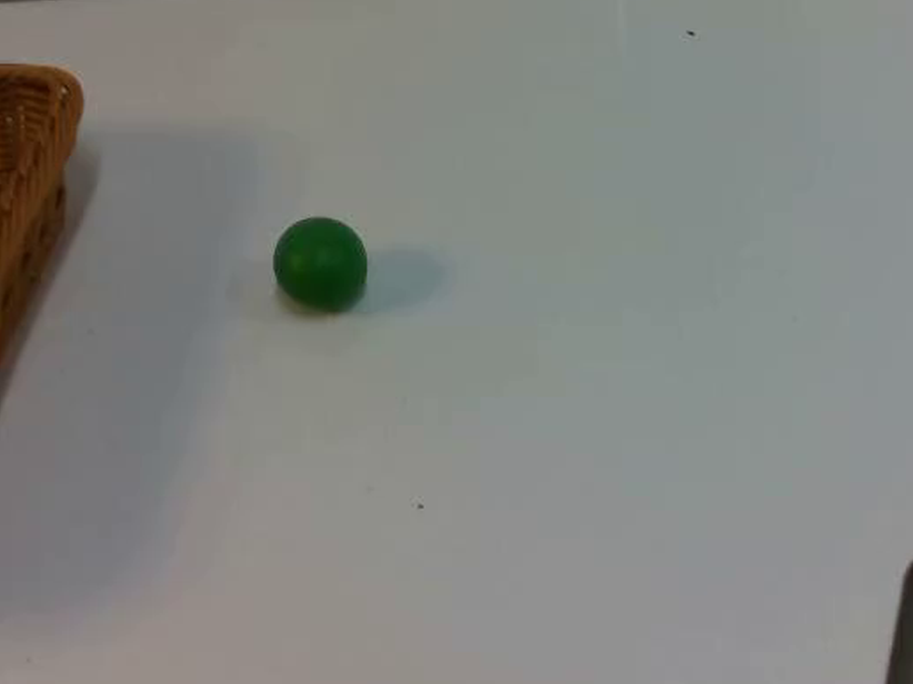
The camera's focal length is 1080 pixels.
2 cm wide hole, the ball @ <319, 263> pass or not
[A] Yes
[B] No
B
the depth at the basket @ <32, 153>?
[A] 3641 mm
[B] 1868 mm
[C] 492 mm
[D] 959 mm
C
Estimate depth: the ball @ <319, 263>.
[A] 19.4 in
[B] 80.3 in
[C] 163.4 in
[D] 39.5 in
A
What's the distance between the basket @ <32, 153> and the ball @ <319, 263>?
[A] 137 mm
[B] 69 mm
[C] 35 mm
A
